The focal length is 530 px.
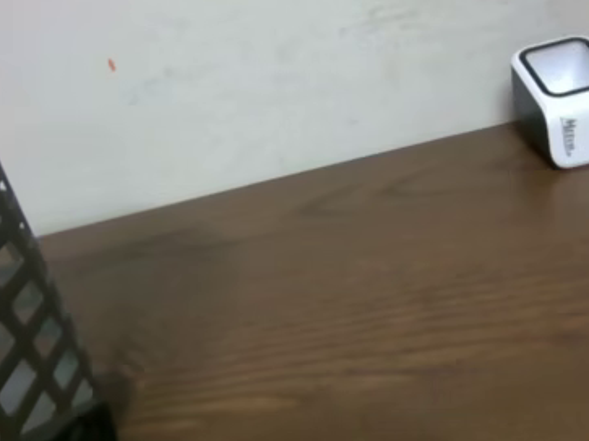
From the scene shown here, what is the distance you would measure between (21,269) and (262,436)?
155mm

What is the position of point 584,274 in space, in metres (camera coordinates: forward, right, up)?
(0.340, 0.200, -0.037)

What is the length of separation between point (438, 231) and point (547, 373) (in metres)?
0.175

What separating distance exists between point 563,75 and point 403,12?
6.82 inches

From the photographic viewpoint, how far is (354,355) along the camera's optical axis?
0.340 metres

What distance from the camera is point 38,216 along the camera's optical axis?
2.180 ft

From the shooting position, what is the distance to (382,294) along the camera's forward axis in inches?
15.16

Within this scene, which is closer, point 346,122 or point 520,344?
point 520,344

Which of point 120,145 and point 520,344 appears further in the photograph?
point 120,145

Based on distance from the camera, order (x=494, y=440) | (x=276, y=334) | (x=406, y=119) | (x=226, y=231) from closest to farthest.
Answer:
(x=494, y=440) → (x=276, y=334) → (x=226, y=231) → (x=406, y=119)

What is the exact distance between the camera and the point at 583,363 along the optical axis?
0.280 meters

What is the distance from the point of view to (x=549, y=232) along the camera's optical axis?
0.390m

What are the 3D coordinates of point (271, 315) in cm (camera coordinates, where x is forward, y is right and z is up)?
(40.2, -1.6, -7.2)

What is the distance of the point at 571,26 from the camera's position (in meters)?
0.536

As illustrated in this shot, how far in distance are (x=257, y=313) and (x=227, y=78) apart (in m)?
0.283

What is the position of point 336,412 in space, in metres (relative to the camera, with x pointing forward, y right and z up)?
(0.303, 0.025, -0.113)

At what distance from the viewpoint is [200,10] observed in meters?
0.549

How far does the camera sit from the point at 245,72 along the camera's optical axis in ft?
1.885

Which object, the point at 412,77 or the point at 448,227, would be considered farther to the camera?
the point at 412,77

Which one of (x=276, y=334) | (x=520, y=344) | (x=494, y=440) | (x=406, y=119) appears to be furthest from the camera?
(x=406, y=119)

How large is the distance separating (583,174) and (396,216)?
172 mm

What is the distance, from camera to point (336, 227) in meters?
0.490

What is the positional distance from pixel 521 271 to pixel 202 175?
0.391m
